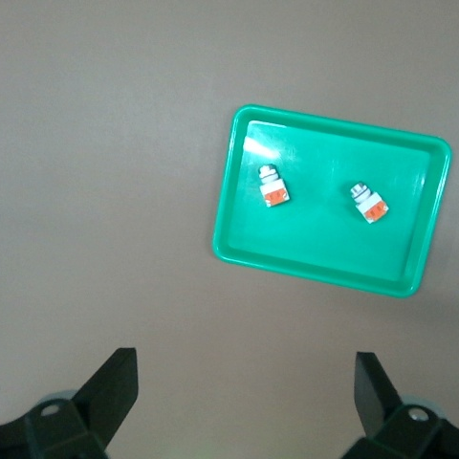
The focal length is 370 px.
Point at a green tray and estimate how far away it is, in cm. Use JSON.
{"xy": [315, 236], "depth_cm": 61.3}
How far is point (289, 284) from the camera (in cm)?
62.8
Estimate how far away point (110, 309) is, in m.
0.665
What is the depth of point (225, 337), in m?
0.653
